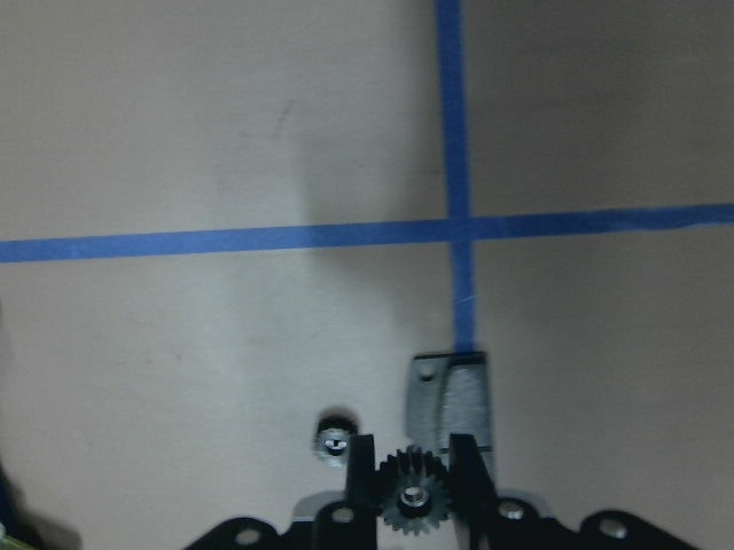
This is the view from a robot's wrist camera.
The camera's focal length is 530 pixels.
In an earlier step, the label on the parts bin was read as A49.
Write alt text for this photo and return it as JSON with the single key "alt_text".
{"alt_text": "A dark gripper with a small toothed gear between its fingers, above a pale surface marked with crossing blue lines."}
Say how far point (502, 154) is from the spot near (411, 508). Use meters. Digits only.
0.144
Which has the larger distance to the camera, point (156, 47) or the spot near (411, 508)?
point (156, 47)
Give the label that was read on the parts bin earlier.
A49
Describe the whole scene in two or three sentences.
A dark gripper at the bottom of the view has a small toothed gear between its fingers. Below it is a pale surface with blue tape-like lines forming a cross, along with a flat grey part and a small round black-and-silver part. Part of a dark blue and yellow-green item shows at the lower left edge.
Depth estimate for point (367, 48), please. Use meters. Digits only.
0.213
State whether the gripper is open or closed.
Closed around a gear
